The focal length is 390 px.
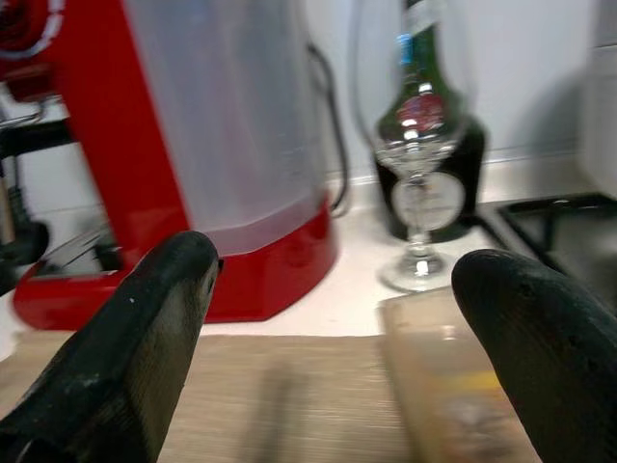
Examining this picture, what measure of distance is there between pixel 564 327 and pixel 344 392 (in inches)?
5.50

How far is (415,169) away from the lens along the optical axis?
263 mm

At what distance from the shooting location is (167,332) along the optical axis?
7.0cm

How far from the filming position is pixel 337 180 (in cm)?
42.2

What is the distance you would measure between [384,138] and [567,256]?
14.5 cm

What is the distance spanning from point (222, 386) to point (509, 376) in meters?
0.161

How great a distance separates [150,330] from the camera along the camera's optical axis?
0.209ft

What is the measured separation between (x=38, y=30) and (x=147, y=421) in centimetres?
24.0

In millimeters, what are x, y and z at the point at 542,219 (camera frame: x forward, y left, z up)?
(321, -196, 6)

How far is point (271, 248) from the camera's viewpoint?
0.260 m

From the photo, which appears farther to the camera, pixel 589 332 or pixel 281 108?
pixel 281 108

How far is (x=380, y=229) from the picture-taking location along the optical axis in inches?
14.94

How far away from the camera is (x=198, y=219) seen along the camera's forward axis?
0.805ft

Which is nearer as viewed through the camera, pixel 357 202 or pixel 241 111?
pixel 241 111

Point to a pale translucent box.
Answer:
(448,386)

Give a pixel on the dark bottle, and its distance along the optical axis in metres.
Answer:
(469,164), 0.308 metres

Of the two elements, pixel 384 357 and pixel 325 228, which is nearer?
pixel 384 357

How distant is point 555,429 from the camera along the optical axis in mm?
68

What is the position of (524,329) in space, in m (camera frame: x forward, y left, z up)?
(0.074, -0.042, -0.020)
